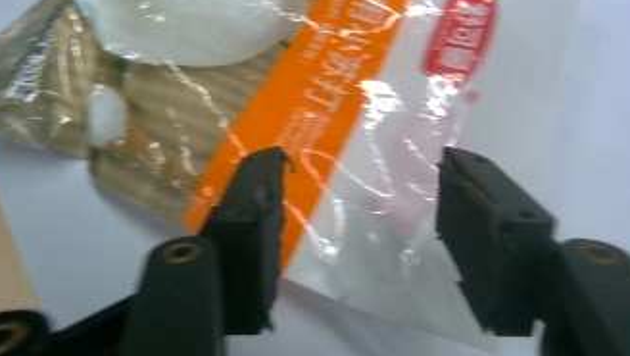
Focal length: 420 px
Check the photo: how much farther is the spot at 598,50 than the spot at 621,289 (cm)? approx. 11.8 cm
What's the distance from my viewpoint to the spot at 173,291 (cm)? approx. 6.2 cm
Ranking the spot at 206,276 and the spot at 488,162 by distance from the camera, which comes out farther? the spot at 488,162
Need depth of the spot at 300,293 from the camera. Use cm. approx. 15.1 cm
